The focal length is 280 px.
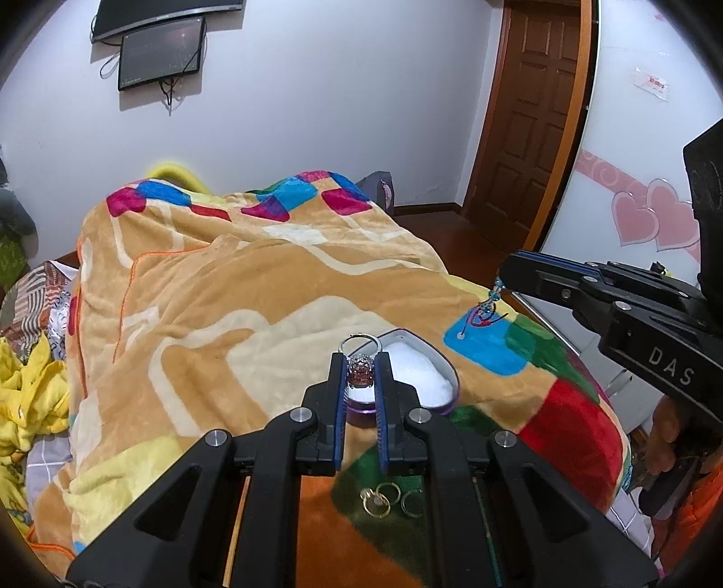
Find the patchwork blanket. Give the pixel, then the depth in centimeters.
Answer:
[236,293], 29.7 centimeters

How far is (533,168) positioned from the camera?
148.7 centimetres

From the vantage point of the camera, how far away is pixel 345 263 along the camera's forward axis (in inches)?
14.92

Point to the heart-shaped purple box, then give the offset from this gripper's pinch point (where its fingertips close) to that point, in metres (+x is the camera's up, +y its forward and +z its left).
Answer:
(418,376), offset (-0.038, 0.099, -0.048)

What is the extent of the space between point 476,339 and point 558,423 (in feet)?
0.46

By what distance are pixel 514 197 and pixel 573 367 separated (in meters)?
1.81

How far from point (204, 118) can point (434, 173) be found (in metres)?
1.61

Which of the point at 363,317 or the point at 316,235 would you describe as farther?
the point at 316,235

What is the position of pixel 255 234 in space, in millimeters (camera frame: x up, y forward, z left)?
(112, 511, 211)

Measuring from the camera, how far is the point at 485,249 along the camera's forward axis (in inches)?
72.11

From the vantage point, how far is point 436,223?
6.658ft

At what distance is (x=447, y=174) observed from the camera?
6.581 ft

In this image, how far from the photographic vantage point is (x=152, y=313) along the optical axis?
309mm

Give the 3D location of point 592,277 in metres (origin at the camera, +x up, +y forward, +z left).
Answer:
(0.007, 0.091, -0.101)

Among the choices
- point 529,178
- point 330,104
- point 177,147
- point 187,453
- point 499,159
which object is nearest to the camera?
point 187,453

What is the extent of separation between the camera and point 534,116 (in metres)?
1.32

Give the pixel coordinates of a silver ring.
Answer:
[359, 358]

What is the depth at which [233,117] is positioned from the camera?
1047 mm

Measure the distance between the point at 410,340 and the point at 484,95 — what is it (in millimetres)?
2219

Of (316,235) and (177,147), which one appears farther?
(177,147)
